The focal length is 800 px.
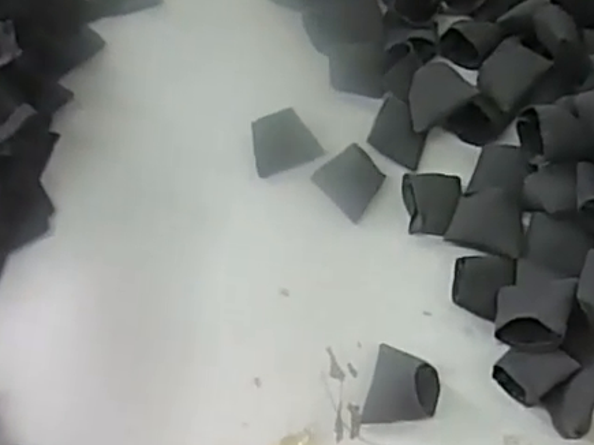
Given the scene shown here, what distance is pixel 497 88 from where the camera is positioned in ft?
1.63

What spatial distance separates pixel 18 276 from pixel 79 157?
0.293 feet

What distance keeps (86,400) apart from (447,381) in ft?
0.64

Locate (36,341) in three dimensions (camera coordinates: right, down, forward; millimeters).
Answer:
(-147, 67, 460)

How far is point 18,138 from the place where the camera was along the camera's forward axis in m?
0.49

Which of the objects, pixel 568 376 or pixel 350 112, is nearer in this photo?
pixel 568 376

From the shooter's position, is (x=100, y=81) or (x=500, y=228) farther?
(x=100, y=81)

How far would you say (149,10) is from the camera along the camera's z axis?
59.3 centimetres

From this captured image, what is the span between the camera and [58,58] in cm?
55.7

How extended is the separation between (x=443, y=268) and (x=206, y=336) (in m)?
0.14

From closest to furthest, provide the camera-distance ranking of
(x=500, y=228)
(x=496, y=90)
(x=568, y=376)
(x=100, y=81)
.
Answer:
1. (x=568, y=376)
2. (x=500, y=228)
3. (x=496, y=90)
4. (x=100, y=81)

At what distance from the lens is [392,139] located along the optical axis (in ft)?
1.64

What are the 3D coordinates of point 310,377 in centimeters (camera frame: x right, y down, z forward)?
(0.8, 8.5, 43.7)

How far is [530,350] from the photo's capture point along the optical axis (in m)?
0.41

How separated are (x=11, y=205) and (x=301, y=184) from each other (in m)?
0.17

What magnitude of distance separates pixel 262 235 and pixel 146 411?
0.12 meters

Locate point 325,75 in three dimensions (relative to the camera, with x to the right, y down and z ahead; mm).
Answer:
(19, -99, 539)

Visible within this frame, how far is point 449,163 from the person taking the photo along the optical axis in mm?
493

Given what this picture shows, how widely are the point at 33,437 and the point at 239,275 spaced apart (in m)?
0.14

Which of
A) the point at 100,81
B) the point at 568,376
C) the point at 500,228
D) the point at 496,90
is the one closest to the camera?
the point at 568,376

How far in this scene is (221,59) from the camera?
0.56 metres

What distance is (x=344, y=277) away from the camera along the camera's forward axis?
466 millimetres

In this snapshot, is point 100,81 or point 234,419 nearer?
point 234,419
